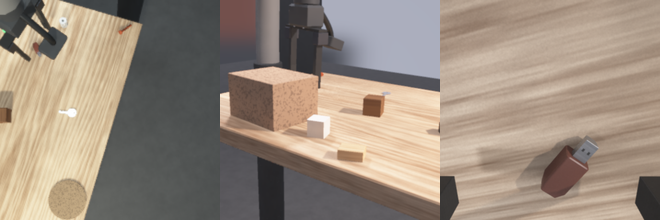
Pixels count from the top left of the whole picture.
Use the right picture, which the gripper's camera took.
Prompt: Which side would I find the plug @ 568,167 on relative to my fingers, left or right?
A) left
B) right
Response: B) right

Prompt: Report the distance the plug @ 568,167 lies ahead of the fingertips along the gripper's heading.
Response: 1.2 cm

